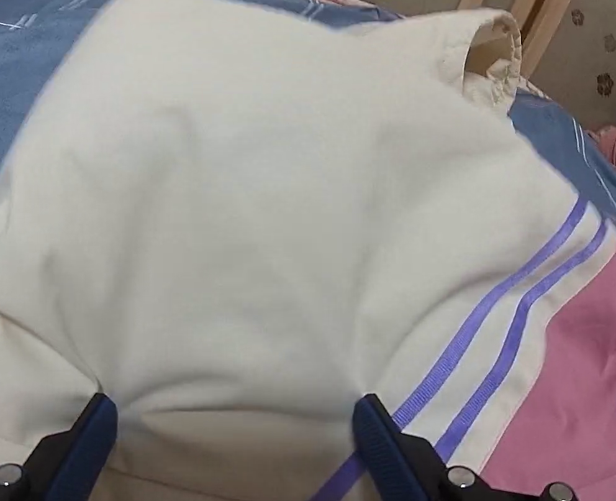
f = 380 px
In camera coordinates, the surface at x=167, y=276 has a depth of 10.1 cm.
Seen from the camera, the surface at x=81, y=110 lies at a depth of 10.4 cm.
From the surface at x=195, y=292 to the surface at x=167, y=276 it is 0.9 cm.
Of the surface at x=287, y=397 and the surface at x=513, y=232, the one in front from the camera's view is the surface at x=287, y=397.
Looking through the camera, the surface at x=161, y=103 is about 10.8 cm away.
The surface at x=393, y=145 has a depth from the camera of 13.1 cm.
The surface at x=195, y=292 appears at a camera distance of 10.1 cm.
